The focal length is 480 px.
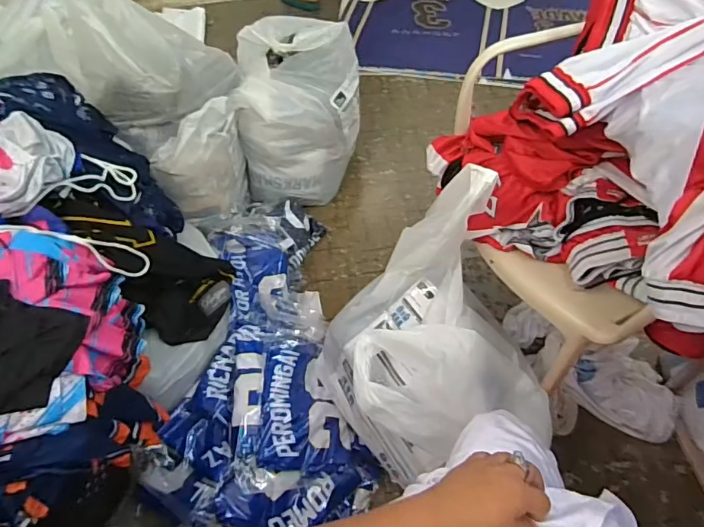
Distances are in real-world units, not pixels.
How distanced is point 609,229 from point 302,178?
0.917m

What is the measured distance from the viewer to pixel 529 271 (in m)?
0.833

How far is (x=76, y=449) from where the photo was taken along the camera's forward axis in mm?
703

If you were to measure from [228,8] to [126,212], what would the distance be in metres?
1.739

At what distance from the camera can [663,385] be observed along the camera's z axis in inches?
43.58

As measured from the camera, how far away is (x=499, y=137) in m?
0.898

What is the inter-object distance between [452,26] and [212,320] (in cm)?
172.0

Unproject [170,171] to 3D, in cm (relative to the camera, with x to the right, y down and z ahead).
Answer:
(-47.0, -23.7, 123.4)

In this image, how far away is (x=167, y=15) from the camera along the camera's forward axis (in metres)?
2.211

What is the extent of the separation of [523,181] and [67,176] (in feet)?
2.785

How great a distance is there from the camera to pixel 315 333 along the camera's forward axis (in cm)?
118.3

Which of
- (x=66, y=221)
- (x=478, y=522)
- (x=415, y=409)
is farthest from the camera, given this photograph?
(x=66, y=221)

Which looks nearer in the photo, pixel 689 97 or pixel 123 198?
pixel 689 97

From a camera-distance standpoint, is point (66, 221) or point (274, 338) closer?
point (66, 221)

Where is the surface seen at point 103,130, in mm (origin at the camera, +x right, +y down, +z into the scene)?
(-604, -323, 1158)

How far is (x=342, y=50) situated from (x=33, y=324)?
3.754 feet

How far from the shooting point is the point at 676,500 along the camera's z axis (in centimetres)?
99.7

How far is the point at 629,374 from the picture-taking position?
1.097m

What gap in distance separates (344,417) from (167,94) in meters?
0.850

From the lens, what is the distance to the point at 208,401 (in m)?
1.045

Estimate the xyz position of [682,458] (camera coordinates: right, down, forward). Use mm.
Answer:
(728, 429, 1051)

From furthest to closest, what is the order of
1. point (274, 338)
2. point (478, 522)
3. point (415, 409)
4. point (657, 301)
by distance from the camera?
point (274, 338) > point (415, 409) > point (657, 301) > point (478, 522)

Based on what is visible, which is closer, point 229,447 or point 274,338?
point 229,447
